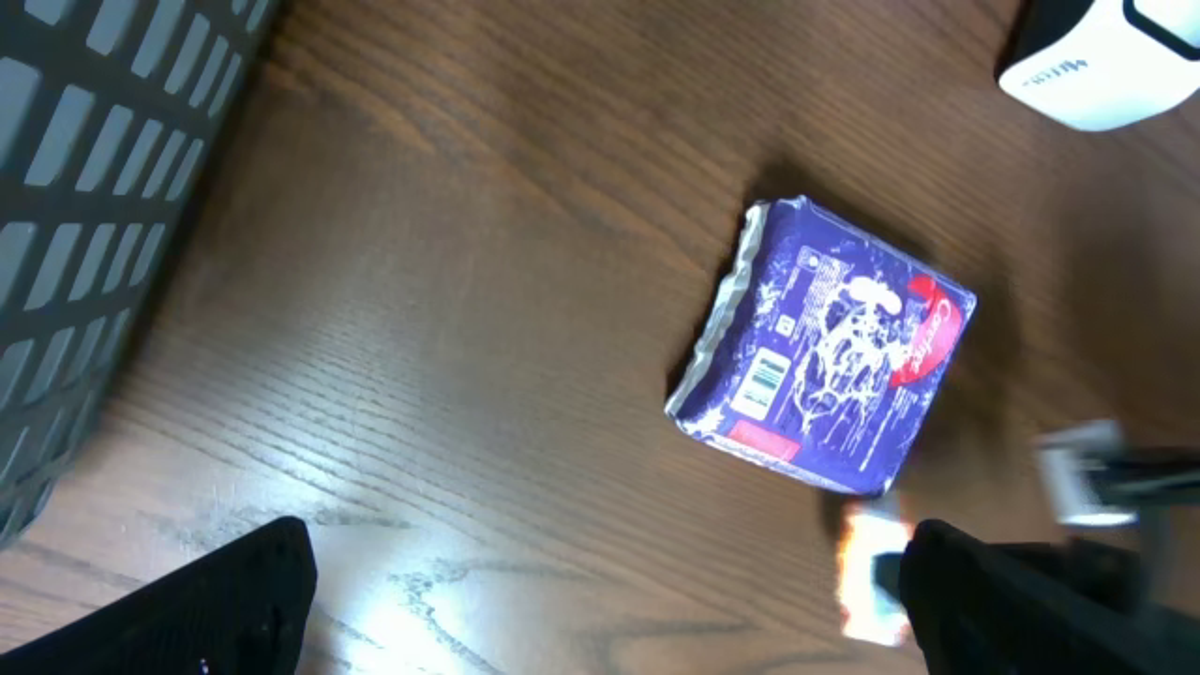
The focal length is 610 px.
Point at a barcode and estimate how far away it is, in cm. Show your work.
Pixel: (760, 387)
Edges: (746, 414), (777, 353)
Size in the image = sqrt((777 - 746)^2 + (414 - 353)^2) = 68 px
Physical size: about 3.3 cm
Depth = focal length * physical size / size in the image = 610 * 3.3 / 68 = 29.6 cm
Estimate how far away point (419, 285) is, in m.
0.306
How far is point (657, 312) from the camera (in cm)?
33.8
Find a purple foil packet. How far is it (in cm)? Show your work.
Pixel: (835, 325)
Edges: (768, 465), (870, 237)
Size in the image = sqrt((870 - 768)^2 + (465 - 237)^2) = 250 px
Physical size: about 12.4 cm
Depth = focal length * physical size / size in the image = 610 * 12.4 / 250 = 30.3 cm
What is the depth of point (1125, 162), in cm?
40.1
